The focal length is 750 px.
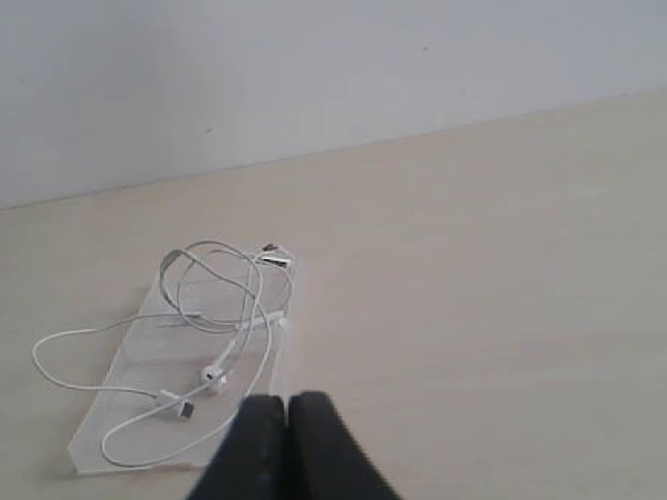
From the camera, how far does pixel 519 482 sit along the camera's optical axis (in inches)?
13.94

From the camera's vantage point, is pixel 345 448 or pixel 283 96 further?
pixel 283 96

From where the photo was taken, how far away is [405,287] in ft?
1.634

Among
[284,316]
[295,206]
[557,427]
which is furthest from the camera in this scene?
[295,206]

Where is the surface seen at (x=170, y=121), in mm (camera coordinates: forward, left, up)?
(683, 150, 119)

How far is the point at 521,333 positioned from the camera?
443 millimetres

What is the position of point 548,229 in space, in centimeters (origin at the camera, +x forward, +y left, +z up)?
(53.2, -14.7, 1.4)

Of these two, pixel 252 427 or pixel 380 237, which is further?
pixel 380 237

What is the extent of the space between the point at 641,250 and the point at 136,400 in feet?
1.070

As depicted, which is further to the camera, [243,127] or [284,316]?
[243,127]

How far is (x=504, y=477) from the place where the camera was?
35.7 centimetres

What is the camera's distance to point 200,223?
24.67 inches

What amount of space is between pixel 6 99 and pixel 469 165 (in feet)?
1.364

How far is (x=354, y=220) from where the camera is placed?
586mm

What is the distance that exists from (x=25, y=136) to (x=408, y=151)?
0.356 m

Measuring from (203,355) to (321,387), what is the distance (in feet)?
0.281

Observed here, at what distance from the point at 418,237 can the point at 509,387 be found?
16.7 centimetres

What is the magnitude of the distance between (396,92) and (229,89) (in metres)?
0.148

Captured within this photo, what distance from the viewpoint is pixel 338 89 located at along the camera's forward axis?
2.198 ft

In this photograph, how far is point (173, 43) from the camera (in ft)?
2.103

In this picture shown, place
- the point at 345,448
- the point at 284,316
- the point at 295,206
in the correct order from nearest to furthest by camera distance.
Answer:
1. the point at 345,448
2. the point at 284,316
3. the point at 295,206

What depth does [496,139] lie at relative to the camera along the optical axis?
66.8 cm

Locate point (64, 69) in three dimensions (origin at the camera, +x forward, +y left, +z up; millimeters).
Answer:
(651, 238, 160)
